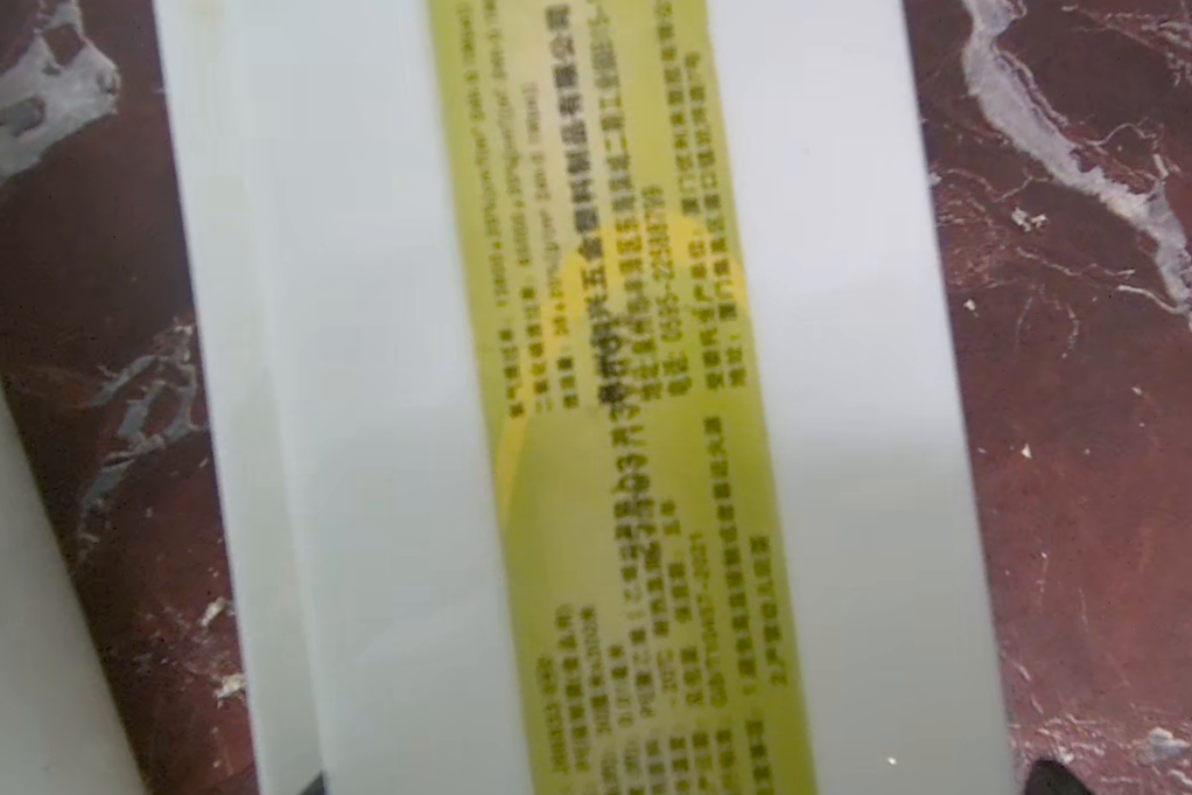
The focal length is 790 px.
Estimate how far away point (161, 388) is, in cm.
16.9
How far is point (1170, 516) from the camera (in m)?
0.179
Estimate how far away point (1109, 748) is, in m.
0.177
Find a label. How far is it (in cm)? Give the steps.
Location: (664, 715)
Endpoints: (495, 488), (768, 450)
Apparent size = sqrt((768 - 495)^2 + (488 - 450)^2) = 276 px
True size: about 3.0 cm
Depth = focal length * true size / apparent size = 790 * 3.0 / 276 = 8.6 cm
